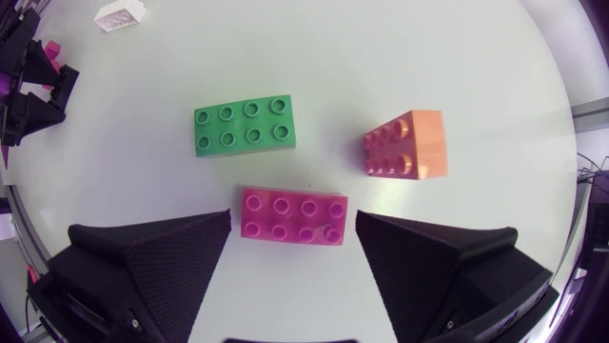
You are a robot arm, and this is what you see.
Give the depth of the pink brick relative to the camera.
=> 5 inches
